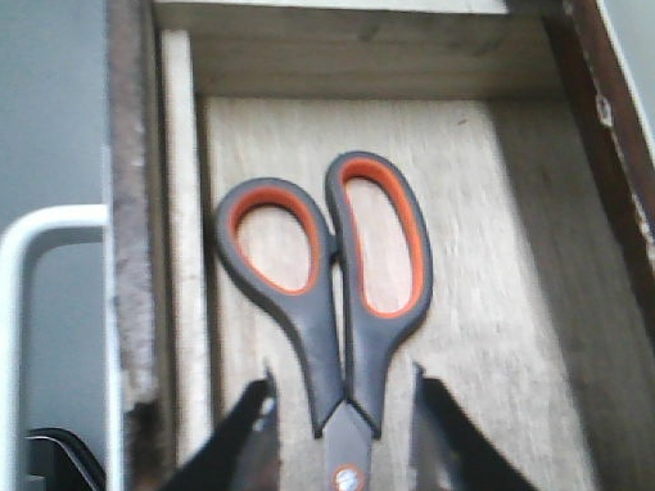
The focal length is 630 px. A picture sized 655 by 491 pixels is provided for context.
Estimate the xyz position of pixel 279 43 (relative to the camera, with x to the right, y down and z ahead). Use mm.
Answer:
(-17, -73, 229)

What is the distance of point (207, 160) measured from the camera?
0.240 m

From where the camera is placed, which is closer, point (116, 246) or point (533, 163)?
point (116, 246)

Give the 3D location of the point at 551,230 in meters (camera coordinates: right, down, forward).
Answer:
(0.092, -0.006, 0.258)

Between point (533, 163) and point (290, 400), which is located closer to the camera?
point (290, 400)

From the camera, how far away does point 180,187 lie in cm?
19.6

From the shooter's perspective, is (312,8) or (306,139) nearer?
(312,8)

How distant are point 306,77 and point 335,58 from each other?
0.015 meters

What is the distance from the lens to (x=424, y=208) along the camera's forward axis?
255 millimetres

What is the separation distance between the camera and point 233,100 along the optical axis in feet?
0.828

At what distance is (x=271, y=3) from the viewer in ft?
0.698

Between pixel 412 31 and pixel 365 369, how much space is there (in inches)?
4.83

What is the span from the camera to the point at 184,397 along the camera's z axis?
0.570 ft

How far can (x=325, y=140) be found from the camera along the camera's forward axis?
256 mm

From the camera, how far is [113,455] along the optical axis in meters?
0.153

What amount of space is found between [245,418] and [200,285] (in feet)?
0.292

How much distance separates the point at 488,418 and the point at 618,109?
116mm

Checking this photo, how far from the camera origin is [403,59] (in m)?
0.246

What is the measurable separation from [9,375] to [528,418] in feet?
0.554

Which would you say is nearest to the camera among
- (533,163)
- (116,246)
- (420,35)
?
(116,246)

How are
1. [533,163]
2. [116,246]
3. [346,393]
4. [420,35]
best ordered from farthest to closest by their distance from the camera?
[533,163] → [420,35] → [346,393] → [116,246]

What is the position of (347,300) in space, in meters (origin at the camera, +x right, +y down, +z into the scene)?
(0.007, 0.019, 0.225)

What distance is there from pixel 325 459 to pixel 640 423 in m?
0.120
